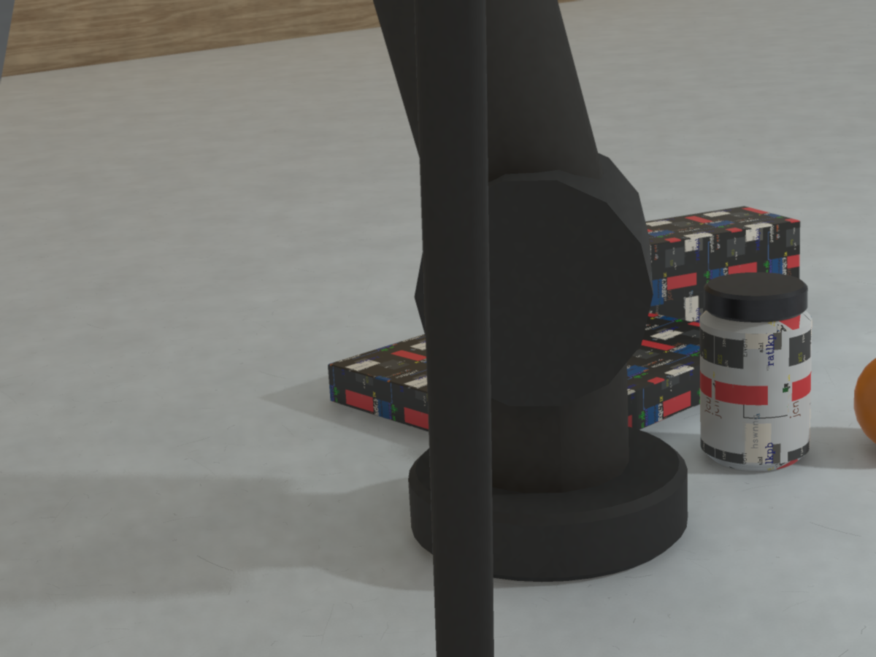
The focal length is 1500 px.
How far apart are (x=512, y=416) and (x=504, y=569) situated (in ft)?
0.242

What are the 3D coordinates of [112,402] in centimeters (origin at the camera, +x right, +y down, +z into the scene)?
(-22.2, 5.0, 102.1)

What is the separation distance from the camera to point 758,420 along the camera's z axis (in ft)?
2.710

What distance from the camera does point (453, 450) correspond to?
27.8 centimetres

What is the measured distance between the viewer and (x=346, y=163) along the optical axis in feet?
6.297

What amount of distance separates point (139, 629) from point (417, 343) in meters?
0.377

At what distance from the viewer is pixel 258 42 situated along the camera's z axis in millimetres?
3722

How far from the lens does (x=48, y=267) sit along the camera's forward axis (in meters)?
1.431

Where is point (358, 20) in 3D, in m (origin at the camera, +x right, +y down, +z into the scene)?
(-0.211, -0.810, 3.947)

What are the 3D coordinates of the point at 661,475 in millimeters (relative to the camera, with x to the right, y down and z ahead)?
(112, 73, 749)

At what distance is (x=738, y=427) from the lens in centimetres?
83.1

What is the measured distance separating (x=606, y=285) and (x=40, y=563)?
326mm

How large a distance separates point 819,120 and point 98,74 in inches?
66.84

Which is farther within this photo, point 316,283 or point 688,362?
point 316,283

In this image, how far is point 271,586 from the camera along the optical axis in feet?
2.396

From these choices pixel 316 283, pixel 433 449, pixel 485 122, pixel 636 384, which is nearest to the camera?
pixel 485 122

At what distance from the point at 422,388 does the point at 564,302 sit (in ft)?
0.837

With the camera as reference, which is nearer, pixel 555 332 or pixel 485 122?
pixel 485 122

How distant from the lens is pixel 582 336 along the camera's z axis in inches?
27.24

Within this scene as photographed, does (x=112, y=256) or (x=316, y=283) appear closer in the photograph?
(x=316, y=283)

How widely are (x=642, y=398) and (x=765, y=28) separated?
8.728ft

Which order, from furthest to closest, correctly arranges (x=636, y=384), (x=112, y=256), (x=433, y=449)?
(x=112, y=256)
(x=636, y=384)
(x=433, y=449)

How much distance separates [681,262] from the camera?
42.41 inches
